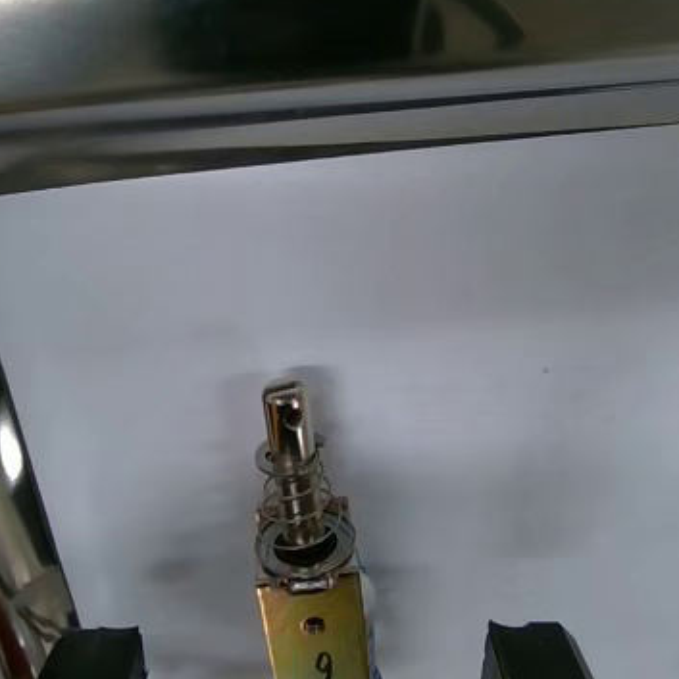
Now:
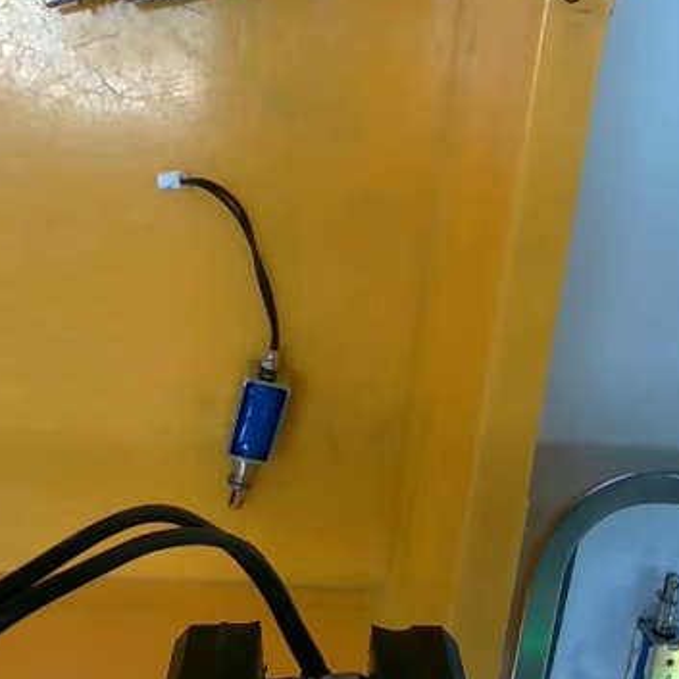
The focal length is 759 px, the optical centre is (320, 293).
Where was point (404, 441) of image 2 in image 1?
out of view
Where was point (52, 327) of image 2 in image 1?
out of view
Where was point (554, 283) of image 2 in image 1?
out of view
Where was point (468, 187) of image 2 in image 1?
out of view
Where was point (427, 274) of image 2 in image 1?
out of view
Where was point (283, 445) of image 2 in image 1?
out of view
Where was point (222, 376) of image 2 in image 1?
out of view
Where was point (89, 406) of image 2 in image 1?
out of view
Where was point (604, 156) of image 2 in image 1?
out of view
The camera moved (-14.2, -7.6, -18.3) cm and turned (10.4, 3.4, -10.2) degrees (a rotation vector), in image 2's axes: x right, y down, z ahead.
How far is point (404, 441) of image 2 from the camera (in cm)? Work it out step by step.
In image 1: out of view, so can't triangulate
Depth ≈ 26.2 cm
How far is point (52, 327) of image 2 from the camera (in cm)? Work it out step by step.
In image 1: out of view, so can't triangulate
Depth ≈ 24.6 cm
